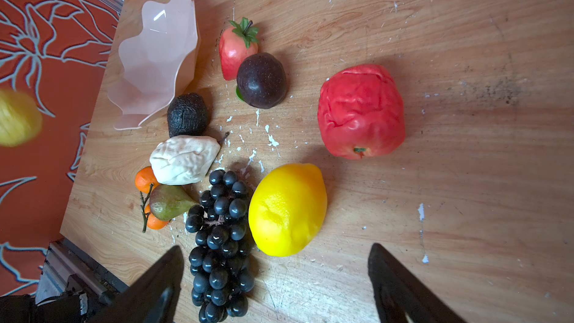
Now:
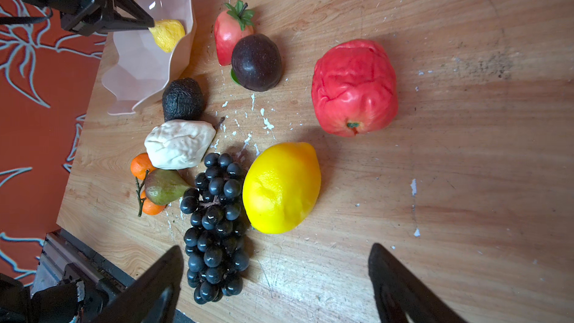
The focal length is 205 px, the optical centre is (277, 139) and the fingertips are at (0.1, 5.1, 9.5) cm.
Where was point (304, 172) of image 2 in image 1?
[310, 196]
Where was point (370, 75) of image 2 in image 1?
[377, 103]
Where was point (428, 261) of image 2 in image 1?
[437, 289]
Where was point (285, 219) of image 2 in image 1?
[291, 243]
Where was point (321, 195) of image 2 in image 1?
[327, 216]
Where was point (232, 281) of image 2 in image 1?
[237, 303]
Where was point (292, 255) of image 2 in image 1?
[298, 276]
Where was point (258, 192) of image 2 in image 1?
[264, 216]
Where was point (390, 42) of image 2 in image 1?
[395, 64]
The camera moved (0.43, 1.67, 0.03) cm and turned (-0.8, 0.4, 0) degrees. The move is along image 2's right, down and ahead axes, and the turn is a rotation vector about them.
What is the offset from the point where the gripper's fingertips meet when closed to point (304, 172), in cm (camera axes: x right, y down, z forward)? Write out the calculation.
Match in image 1: (310, 196)
Lens distortion: small, but non-square pixels can throw off triangulation
Depth by eye ≈ 17.8 cm
Right of the camera ≈ 2.4 cm
Down from the camera ≈ 2.7 cm
Offset = (right, down, depth) - fingertips = (2.4, 2.7, 17.8) - (0.1, 5.1, 9.5) = (2.3, -2.4, 8.3) cm
Between the fingers? no
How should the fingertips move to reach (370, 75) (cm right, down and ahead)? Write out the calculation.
Match in image 1: (377, 103)
Lens distortion: small
Without the rotation = (377, 103) rotated by (0.8, -0.4, 0) degrees = (375, 100)
Parallax in y = 100 - 75 = 25 px
Pixels from centre = 100 - 139 = -39 px
Depth = (focal length × move down - pixels from centre × move ahead) / parallax = (205 × 1.67 - (-39) × 0.03) / 25 = (342.35 - (-1.17)) / 25 = 343.52 / 25 = 13.7 cm
Right of the camera ≈ 6.2 cm
Down from the camera ≈ -4.0 cm
Offset = (right, down, depth) - fingertips = (6.2, -4.0, 13.7) - (0.1, 5.1, 9.5) = (6.1, -9.1, 4.2) cm
Between the fingers? no
